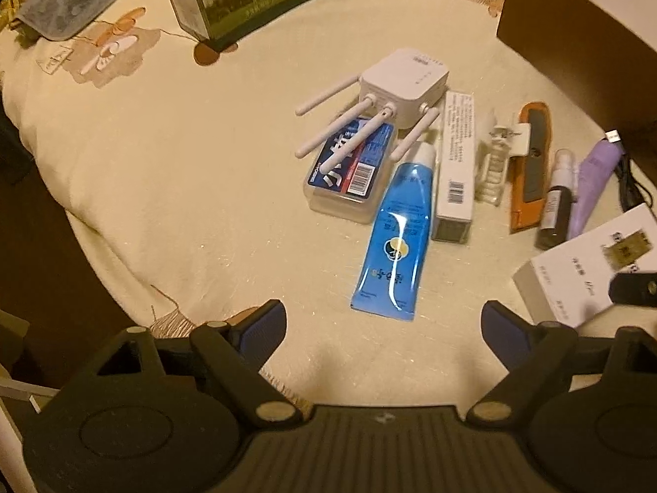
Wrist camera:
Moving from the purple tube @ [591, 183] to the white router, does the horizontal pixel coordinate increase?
no

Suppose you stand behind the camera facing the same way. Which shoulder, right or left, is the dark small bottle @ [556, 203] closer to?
right

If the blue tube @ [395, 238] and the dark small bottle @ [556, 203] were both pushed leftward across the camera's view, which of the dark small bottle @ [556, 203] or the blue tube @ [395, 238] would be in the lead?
the blue tube

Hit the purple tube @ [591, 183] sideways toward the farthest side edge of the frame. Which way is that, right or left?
left

